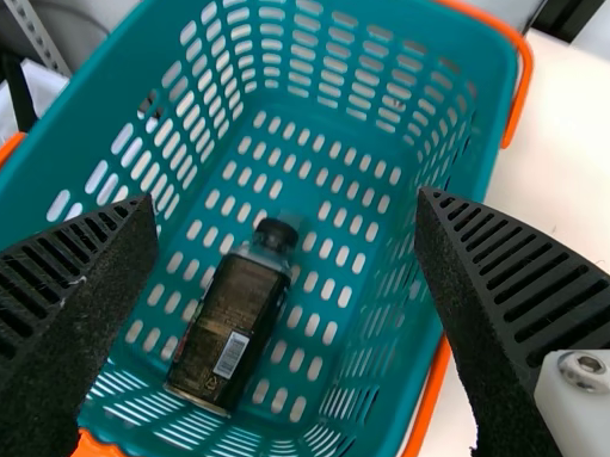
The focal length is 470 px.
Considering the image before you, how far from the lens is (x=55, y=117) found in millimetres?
275

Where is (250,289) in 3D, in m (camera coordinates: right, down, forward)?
(-0.043, 0.048, 0.376)

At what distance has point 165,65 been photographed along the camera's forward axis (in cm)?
35.0

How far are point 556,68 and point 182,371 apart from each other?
40.9 centimetres

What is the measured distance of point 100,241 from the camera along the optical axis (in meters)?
0.111

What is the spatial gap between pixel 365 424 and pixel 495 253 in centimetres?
19.5

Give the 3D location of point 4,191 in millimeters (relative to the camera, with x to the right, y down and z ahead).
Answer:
(-167, -21, 260)

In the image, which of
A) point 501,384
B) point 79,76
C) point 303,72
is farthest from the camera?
point 303,72

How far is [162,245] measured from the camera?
44.2cm

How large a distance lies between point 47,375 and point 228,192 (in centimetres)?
39.3

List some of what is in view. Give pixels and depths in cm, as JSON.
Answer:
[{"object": "coffee bottle", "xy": [227, 325], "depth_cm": 36.6}, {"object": "cap", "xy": [275, 234], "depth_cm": 41.0}]

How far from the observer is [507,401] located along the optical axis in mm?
78

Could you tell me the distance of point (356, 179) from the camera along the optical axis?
1.591 feet

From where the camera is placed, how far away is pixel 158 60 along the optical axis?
0.340 metres

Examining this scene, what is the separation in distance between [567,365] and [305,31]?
41.6 cm

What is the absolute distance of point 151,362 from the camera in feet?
1.364

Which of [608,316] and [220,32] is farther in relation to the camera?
[220,32]
